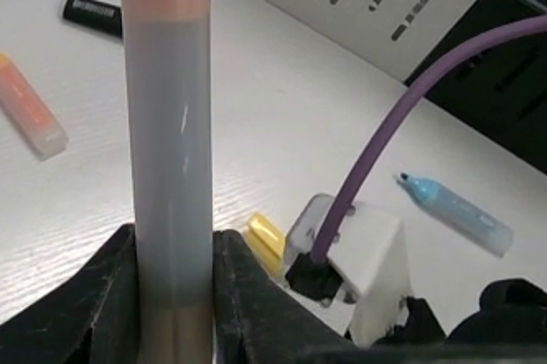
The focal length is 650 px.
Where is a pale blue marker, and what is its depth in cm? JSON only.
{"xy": [437, 200], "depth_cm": 51.4}
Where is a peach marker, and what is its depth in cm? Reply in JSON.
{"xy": [20, 101], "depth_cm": 44.9}
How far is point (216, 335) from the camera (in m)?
0.084
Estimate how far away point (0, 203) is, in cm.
42.0
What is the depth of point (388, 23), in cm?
54.7
